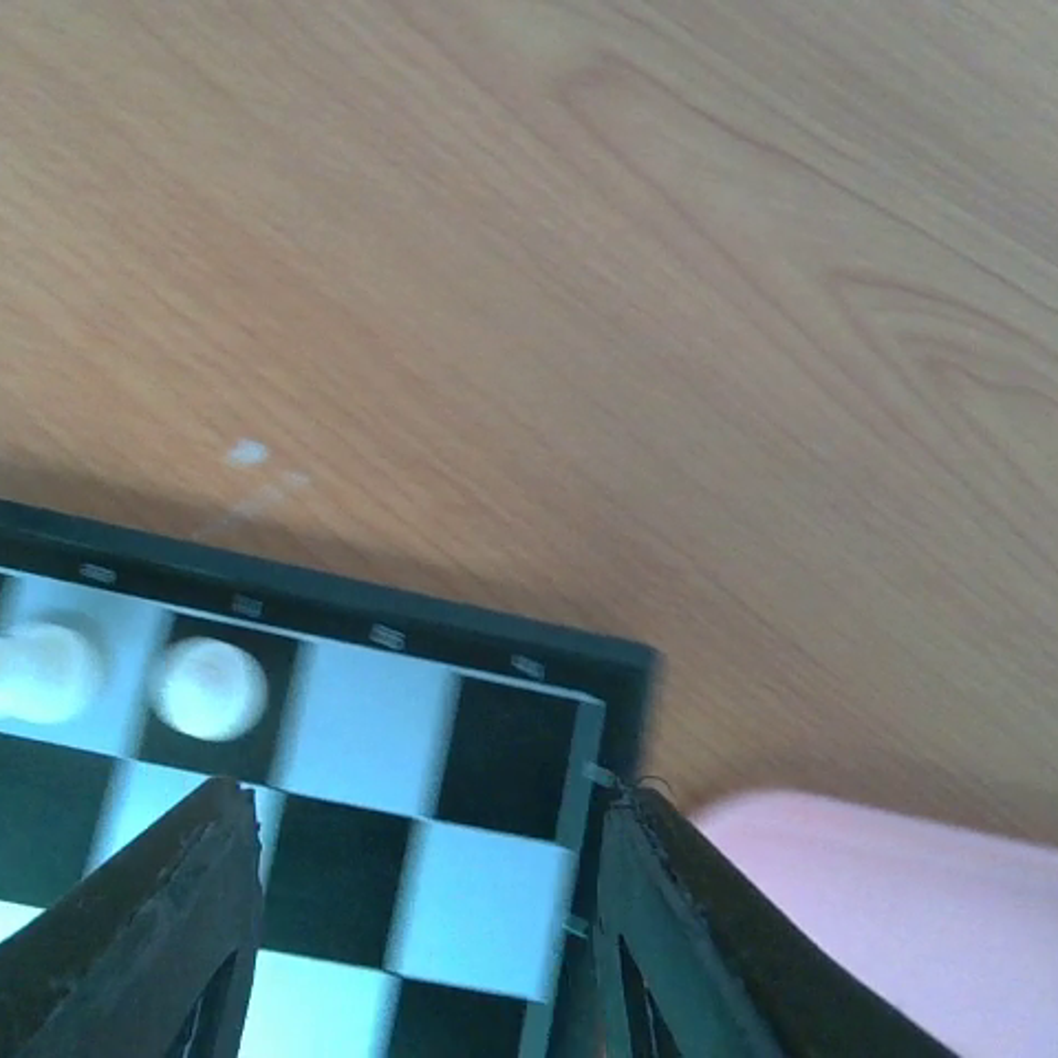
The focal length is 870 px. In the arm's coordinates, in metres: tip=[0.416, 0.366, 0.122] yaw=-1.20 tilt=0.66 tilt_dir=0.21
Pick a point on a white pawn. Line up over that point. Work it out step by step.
White pawn: pixel (212, 684)
Where the gripper would land: (388, 772)
Offset right in the picture ≈ -0.036 m
Offset up in the picture ≈ 0.017 m
Picture right, in the arm's axes = (cos(yaw), sin(yaw)) = (cos(-1.20), sin(-1.20)) = (0.362, -0.932)
Picture up, in the arm's axes = (-sin(yaw), cos(yaw)) = (0.932, 0.362)
Move = offset right × picture right + offset up × picture up = -0.036 × (0.362, -0.932) + 0.017 × (0.932, 0.362) = (0.003, 0.040) m
Goal = tip + move = (0.416, 0.366) + (0.003, 0.040) = (0.419, 0.406) m
Length of the move = √(0.003² + 0.040²) = 0.040 m
Lined up to begin with (within 0.02 m)? 0.040 ≥ 0.02, so no
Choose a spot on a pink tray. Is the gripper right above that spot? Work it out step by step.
Pink tray: pixel (995, 937)
Where the gripper would land: (388, 772)
Offset right in the picture ≈ 0.149 m
Offset up in the picture ≈ -0.041 m
Picture right, in the arm's axes = (cos(yaw), sin(yaw)) = (cos(-1.20), sin(-1.20)) = (0.362, -0.932)
Picture up, in the arm's axes = (-sin(yaw), cos(yaw)) = (0.932, 0.362)
Move = offset right × picture right + offset up × picture up = 0.149 × (0.362, -0.932) + (-0.041) × (0.932, 0.362) = (0.016, -0.154) m
Goal = tip + move = (0.416, 0.366) + (0.016, -0.154) = (0.432, 0.212) m
Length of the move = √(0.016² + (-0.154)²) = 0.155 m
Lined up (within 0.02 m)? 0.155 ≥ 0.02, so no
